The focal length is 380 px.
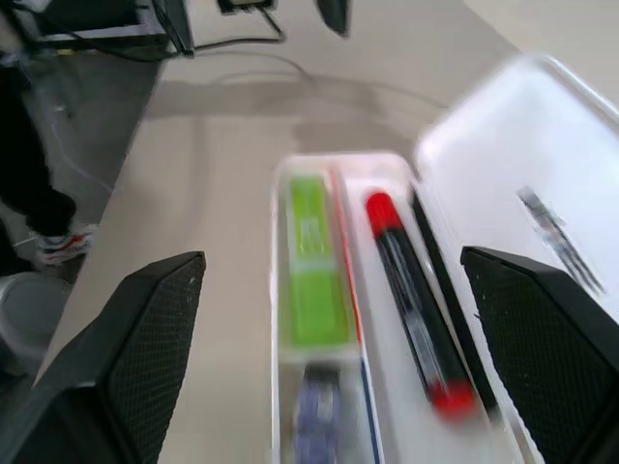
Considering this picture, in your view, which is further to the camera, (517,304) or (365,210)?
(365,210)

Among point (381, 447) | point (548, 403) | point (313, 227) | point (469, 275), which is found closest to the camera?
point (548, 403)

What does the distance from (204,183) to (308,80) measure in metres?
0.167

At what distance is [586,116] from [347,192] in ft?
0.437

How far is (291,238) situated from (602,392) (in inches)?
6.66

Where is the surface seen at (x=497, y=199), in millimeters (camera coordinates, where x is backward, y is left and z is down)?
(-195, -98, -16)

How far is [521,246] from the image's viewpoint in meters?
0.175

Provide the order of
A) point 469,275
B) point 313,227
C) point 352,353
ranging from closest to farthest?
point 469,275, point 352,353, point 313,227

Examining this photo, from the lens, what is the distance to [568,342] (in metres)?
0.063

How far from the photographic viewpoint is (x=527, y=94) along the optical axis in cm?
20.3

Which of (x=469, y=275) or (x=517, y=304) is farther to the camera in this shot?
(x=469, y=275)

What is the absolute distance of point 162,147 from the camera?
310mm

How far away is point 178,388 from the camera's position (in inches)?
3.17

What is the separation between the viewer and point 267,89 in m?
0.365

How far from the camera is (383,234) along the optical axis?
0.717ft

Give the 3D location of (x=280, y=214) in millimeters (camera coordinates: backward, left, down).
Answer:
(-246, 16, -11)

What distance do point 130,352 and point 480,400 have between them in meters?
0.154

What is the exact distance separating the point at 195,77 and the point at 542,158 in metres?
0.330

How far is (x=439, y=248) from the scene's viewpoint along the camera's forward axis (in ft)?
0.685

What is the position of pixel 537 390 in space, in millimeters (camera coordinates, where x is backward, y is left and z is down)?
(-71, -43, 30)

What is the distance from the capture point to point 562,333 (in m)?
0.065

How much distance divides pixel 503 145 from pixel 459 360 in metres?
0.116

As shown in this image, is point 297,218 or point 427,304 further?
point 297,218
